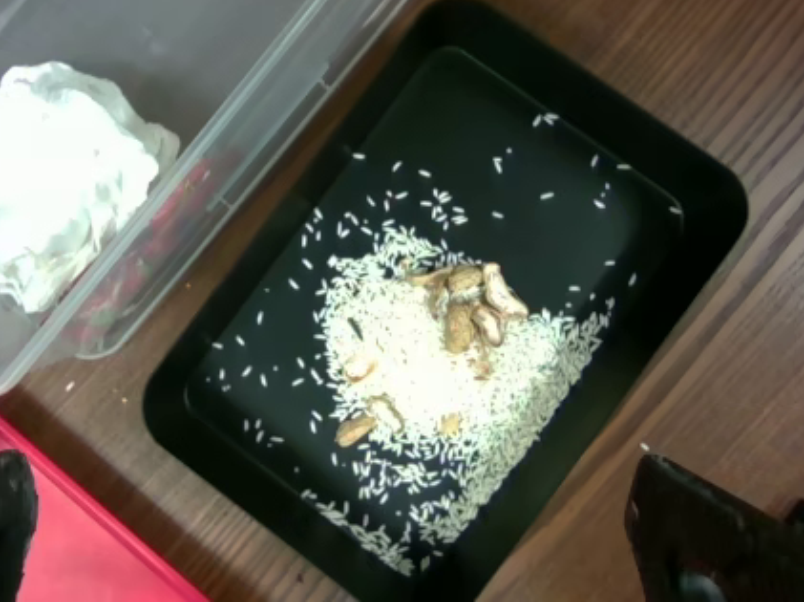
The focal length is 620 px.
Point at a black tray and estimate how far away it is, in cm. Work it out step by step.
Location: (465, 86)
Edge pixels: (279, 533), (610, 89)
Size in the image = sqrt((610 - 279)^2 + (533 - 89)^2) = 554 px
True size: about 27.3 cm
Depth = focal length * true size / size in the image = 620 * 27.3 / 554 = 30.6 cm
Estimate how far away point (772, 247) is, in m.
0.326
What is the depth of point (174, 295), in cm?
34.3
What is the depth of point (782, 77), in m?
0.331
